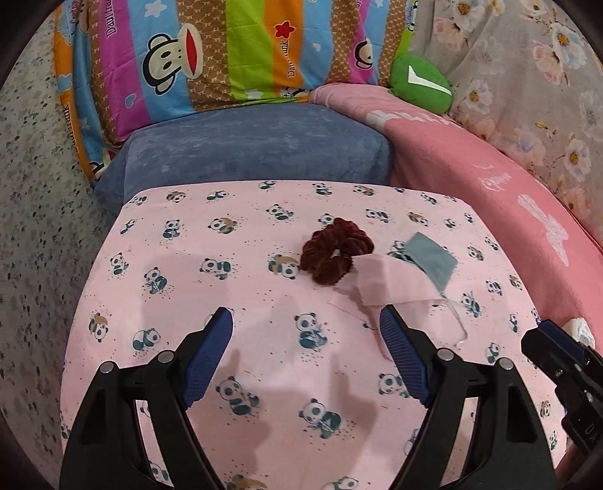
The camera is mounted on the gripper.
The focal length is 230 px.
Between the surface at column 302, row 445 and the surface at column 331, row 251, what's closest to the camera?
The surface at column 302, row 445
What distance is the surface at column 418, row 120 from the camera at?
0.631 meters
Could you estimate how far the surface at column 228, row 373 is from the camera?
0.166 meters
What's the z-distance of the surface at column 415, row 411 from the camera?
0.153 meters
Tell me if the surface at column 196, row 305 is farther away than the surface at column 255, row 54.
No
Between the surface at column 418, row 120 and the surface at column 302, row 445, how far is it?
0.854 meters
I'm wondering how far the surface at column 415, row 411 is from the surface at column 228, row 373.
0.168 meters
